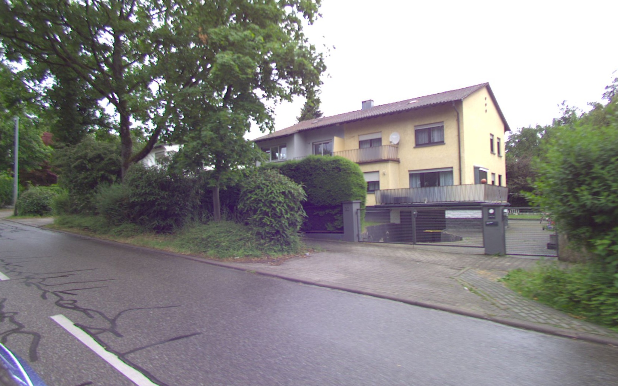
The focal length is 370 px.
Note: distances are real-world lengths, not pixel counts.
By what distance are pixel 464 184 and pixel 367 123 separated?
8049 millimetres

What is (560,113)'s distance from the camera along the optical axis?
54228mm

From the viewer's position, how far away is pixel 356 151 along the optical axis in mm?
25271

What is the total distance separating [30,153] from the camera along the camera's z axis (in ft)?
107

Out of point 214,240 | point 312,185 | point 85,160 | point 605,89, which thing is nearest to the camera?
point 214,240

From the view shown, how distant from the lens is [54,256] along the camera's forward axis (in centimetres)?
973

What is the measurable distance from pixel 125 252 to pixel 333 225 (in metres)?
6.43

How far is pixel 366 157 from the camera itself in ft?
81.7

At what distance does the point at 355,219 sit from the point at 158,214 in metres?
7.27

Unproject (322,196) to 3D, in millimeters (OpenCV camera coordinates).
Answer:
(480, 112, 12620)

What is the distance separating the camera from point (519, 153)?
178ft

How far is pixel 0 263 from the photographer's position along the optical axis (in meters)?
8.27

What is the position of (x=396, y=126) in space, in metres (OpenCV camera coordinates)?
(5.98, -4.38, 24.96)

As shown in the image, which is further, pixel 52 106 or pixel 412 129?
pixel 412 129

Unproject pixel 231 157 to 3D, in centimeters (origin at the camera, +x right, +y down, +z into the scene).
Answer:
(-208, -93, 1005)

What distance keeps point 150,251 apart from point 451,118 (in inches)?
736

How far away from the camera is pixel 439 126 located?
76.2 ft

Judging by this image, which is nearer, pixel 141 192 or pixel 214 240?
pixel 214 240

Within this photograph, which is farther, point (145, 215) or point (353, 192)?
point (145, 215)

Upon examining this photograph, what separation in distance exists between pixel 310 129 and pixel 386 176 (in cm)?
777

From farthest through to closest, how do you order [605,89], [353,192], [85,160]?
[605,89] > [85,160] > [353,192]

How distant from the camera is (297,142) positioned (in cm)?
2950

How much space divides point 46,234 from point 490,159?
26.7 meters
